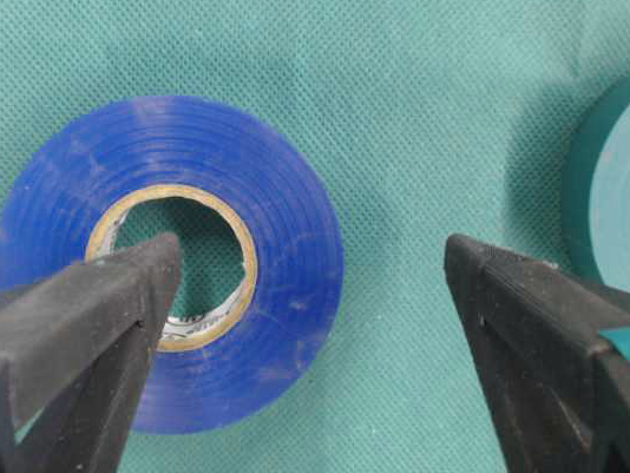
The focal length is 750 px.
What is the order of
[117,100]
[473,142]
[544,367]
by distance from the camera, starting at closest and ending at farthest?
[544,367]
[117,100]
[473,142]

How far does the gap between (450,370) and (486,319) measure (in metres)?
0.050

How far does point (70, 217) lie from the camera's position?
15.9cm

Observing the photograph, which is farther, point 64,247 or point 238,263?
point 238,263

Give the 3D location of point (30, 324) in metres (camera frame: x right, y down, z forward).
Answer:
(-0.040, 0.012, 0.104)

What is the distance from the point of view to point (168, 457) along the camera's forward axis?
7.38 inches

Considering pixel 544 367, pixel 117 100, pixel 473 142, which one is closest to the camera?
pixel 544 367

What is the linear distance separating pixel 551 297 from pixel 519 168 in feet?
0.231

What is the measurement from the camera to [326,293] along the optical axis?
0.165m

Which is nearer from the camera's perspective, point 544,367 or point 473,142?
point 544,367

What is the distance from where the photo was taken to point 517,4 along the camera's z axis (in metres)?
0.177

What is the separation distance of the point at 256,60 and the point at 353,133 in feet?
0.094

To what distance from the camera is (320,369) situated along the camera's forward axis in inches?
7.37

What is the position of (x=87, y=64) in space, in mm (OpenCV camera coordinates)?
(-53, -40, 172)

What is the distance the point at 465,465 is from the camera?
7.60 inches

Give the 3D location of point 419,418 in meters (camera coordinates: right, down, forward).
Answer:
(0.026, 0.046, 0.190)

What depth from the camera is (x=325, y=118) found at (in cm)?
17.8

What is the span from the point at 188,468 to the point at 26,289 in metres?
0.086

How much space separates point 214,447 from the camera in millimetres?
188

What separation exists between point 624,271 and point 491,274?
5.1cm

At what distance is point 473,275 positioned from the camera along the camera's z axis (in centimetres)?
14.8

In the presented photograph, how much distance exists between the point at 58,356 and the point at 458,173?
11.1cm
